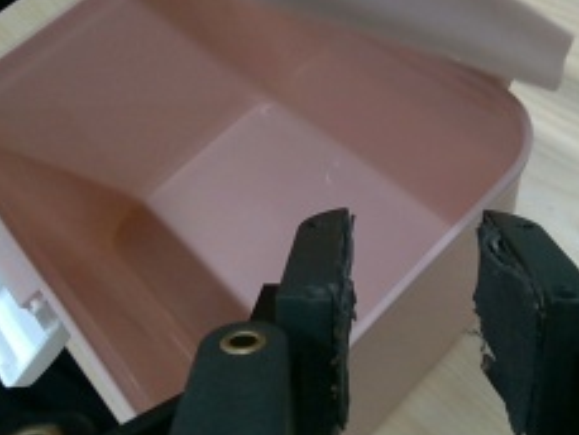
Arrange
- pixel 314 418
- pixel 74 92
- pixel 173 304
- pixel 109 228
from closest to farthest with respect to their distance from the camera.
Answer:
pixel 314 418
pixel 74 92
pixel 173 304
pixel 109 228

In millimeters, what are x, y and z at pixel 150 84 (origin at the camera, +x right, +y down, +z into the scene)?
(-75, -74, 319)

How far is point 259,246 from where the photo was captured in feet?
1.067

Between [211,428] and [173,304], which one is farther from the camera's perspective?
[173,304]

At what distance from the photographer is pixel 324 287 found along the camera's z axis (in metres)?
0.075

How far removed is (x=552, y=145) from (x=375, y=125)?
0.107 metres

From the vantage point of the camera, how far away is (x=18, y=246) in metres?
0.209

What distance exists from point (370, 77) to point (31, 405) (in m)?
0.308

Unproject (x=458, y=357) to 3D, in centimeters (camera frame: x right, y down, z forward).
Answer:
(8.5, 7.0, 26.5)

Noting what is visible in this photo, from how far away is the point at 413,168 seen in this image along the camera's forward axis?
11.48 inches

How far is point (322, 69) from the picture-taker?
0.302 metres

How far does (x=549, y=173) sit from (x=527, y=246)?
243mm

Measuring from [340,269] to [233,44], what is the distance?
273 mm

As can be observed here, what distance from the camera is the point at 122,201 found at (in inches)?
13.91

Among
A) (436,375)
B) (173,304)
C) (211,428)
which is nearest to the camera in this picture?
(211,428)

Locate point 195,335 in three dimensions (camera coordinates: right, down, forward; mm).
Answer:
(-49, 64, 309)

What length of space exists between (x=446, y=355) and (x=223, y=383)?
228 mm

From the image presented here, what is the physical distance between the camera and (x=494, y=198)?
16.5cm

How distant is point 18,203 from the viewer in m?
0.277

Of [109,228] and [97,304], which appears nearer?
[97,304]

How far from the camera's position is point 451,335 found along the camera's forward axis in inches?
9.86

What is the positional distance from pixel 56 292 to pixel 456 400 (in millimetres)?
180

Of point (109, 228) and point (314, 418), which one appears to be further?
point (109, 228)
